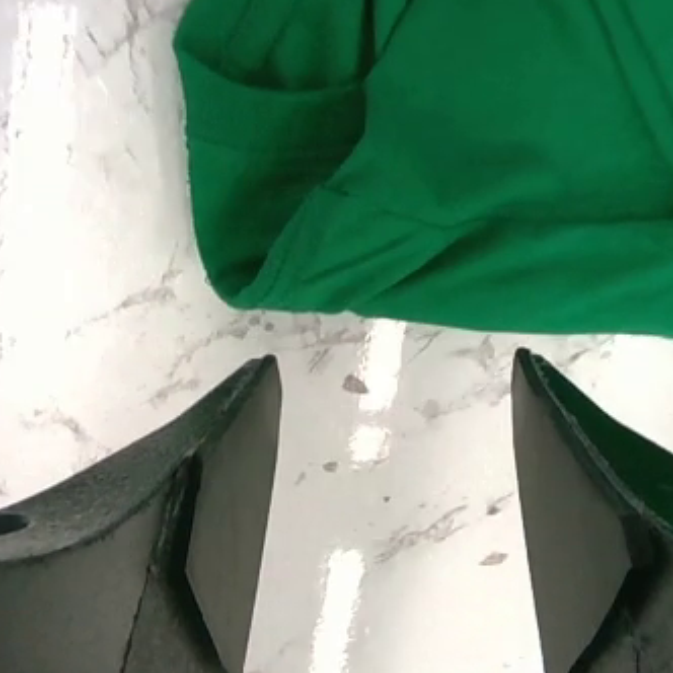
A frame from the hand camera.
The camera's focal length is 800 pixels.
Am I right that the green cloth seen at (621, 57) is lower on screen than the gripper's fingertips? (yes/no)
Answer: no
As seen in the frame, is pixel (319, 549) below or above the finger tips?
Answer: below
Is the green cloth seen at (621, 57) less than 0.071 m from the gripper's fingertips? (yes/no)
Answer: no
